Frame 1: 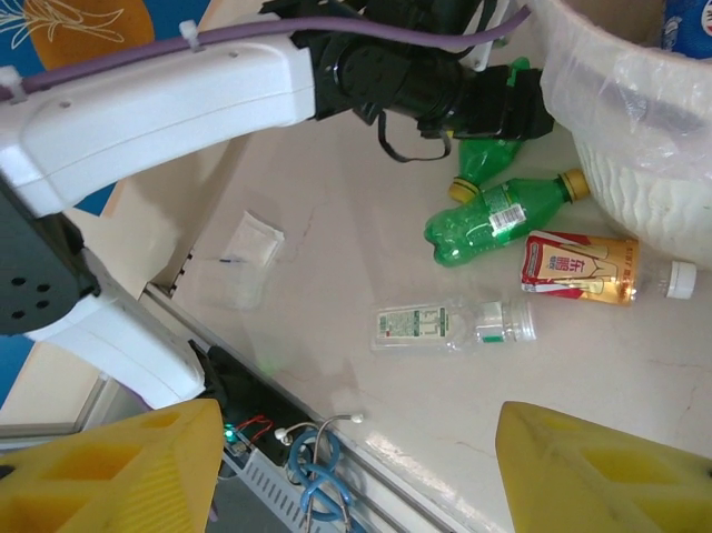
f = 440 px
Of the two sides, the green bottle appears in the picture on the right.
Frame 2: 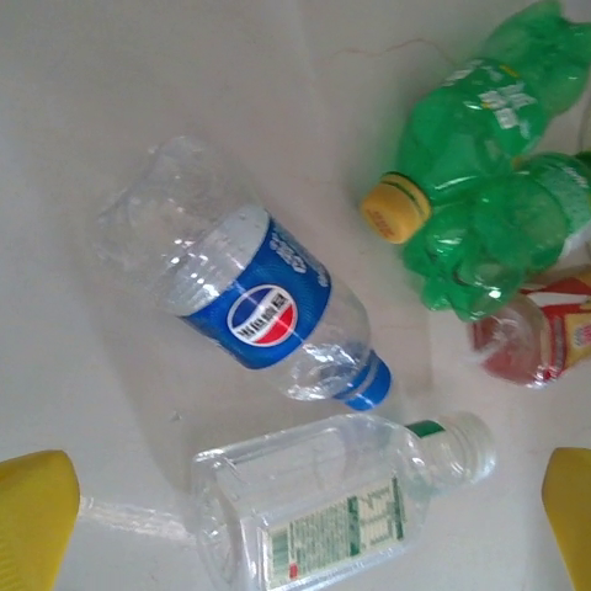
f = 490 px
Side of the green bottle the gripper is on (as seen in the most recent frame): left
